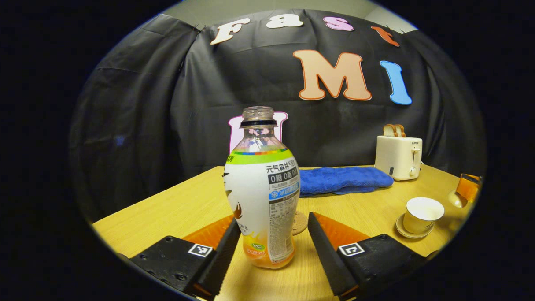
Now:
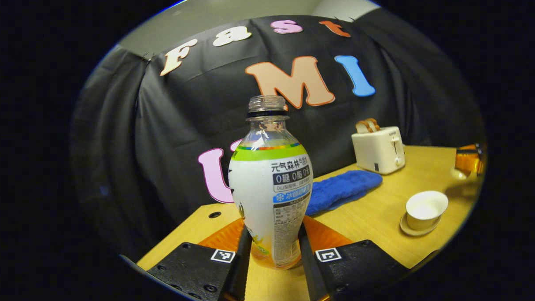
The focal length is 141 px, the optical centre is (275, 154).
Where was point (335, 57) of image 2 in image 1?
[380, 61]
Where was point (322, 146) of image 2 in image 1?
[348, 138]
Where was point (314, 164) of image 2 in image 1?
[335, 153]
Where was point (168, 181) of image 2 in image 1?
[193, 138]
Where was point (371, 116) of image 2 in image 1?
[401, 123]
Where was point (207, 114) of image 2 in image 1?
[249, 85]
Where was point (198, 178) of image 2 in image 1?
[223, 139]
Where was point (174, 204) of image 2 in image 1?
[191, 161]
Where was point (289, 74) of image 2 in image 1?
[333, 66]
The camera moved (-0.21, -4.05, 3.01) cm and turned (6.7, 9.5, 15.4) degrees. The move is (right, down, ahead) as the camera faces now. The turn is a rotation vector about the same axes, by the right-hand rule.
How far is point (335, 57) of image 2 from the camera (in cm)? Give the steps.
In image 1: (380, 61)
Lens distortion: too large to triangulate
Depth by eye ≈ 53.7 cm
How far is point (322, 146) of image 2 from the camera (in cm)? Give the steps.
In image 1: (348, 138)
Lens distortion: too large to triangulate
Depth by eye ≈ 59.1 cm
